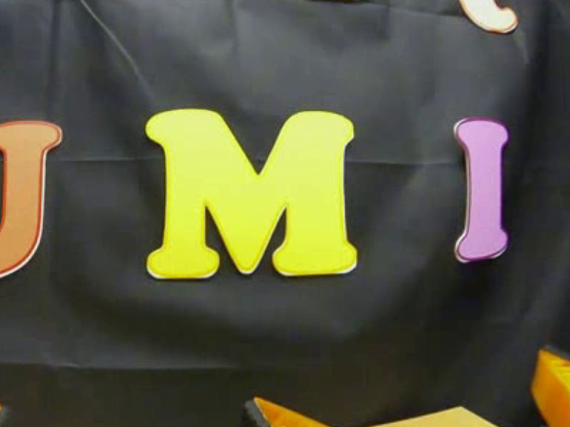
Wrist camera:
What's the z-distance of the surface at (x=374, y=255) from the camera? No need to be exact. Spell it out. -> thirty inches
What depth does the camera see the surface at (x=3, y=315) at? No need to be exact. Spell it out. -> twenty-three inches
what depth is the surface at (x=402, y=60) at
No need to be exact. Spell it out. -> thirty-three inches
From the camera, how far is the surface at (x=150, y=84)? No need to be exact. Spell it out. -> twenty-seven inches
Report the depth value at the surface at (x=284, y=40). No need to be exact. Spell it out. -> thirty inches
Depth to the surface at (x=301, y=406), please. No need to be exact. Spell it out. -> twenty-eight inches
Could you estimate how far the surface at (x=452, y=306) is from the camera? No need to be exact. Spell it out. -> thirty-one inches
